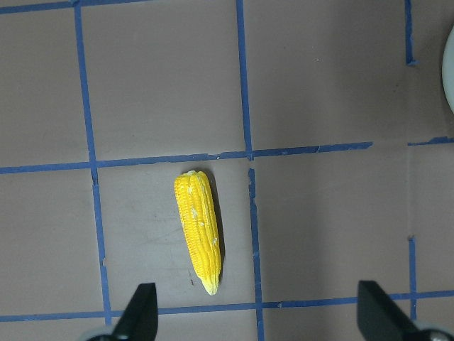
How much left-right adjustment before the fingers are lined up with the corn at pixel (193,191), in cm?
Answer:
Left 6.4 cm.
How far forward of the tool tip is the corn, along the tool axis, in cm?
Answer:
30.0 cm.
